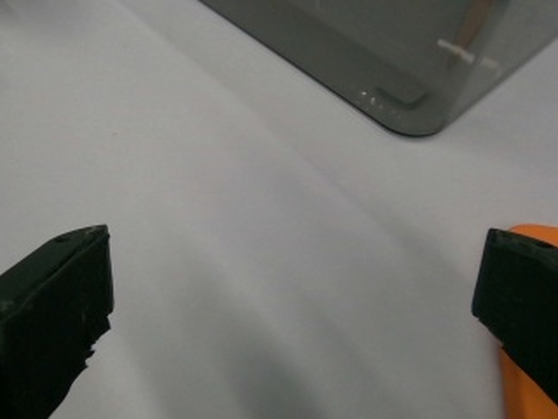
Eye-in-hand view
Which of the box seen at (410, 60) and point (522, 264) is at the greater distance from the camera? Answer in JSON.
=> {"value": "box seen at (410, 60)"}
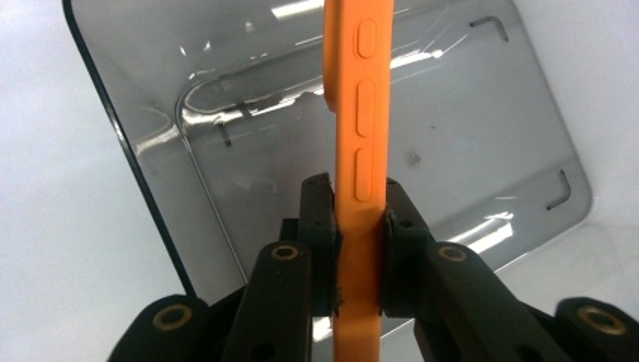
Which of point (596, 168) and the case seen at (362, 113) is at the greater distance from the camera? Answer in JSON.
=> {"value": "point (596, 168)"}
